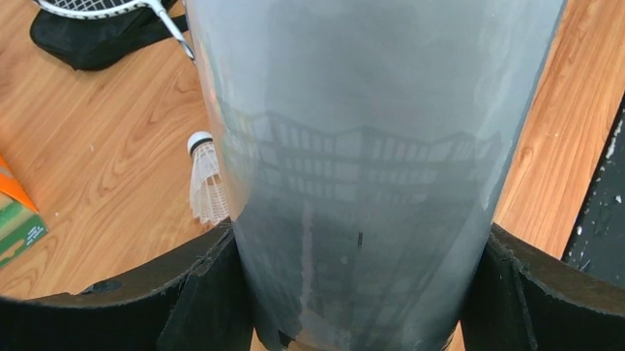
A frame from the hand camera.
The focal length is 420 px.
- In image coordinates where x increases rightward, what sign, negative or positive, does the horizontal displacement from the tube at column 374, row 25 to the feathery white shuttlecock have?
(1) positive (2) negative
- 2
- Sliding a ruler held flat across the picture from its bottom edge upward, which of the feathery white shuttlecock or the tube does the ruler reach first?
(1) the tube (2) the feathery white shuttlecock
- 2
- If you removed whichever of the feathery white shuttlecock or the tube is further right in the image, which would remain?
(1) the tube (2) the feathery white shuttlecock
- 2
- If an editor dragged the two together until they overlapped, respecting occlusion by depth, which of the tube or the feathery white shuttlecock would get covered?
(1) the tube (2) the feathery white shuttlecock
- 2
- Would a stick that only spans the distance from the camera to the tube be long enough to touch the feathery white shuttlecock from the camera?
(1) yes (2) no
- 2
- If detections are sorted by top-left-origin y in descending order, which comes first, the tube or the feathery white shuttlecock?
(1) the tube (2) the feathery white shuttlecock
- 2
